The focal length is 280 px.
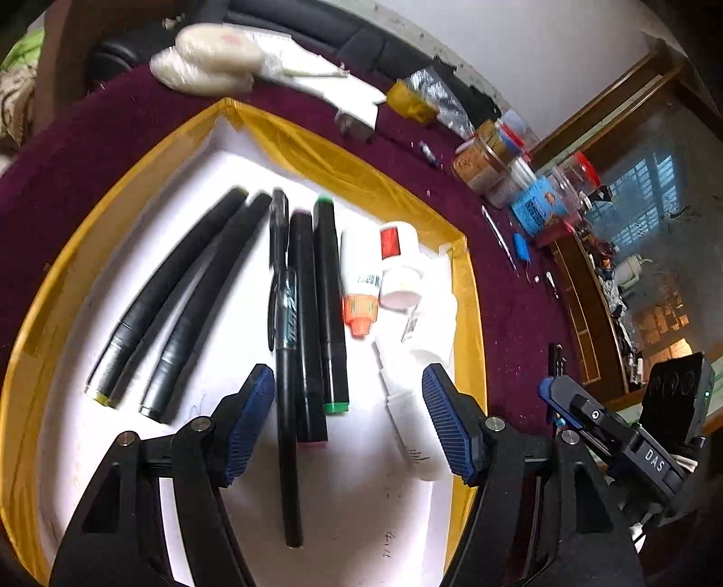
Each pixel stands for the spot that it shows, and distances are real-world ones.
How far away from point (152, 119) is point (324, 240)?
18.1 cm

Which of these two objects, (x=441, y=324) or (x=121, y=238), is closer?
(x=121, y=238)

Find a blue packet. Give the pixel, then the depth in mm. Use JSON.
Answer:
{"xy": [533, 212], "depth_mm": 437}

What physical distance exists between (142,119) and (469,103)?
5.246ft

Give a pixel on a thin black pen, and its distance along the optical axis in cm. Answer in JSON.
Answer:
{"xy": [287, 407], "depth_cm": 11.8}

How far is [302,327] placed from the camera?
0.140m

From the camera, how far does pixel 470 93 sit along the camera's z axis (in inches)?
44.90

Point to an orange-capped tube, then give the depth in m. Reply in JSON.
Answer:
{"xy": [359, 289], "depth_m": 0.164}

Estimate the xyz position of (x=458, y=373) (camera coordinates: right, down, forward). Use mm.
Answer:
(78, 54, 180)

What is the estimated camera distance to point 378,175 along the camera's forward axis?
0.194 metres

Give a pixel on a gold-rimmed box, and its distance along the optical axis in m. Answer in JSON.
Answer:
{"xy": [289, 140], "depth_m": 0.172}

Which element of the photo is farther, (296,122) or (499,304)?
(499,304)

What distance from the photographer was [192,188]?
0.486 feet

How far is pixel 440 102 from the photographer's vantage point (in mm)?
1024

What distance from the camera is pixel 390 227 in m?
0.191

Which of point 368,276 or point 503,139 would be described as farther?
point 503,139

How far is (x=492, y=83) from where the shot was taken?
1132mm

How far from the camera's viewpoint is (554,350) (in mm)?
346

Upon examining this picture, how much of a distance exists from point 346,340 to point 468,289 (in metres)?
0.107

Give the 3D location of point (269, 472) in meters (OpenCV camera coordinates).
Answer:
(-0.036, 0.082, 0.108)

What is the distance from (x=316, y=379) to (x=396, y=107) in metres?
0.510
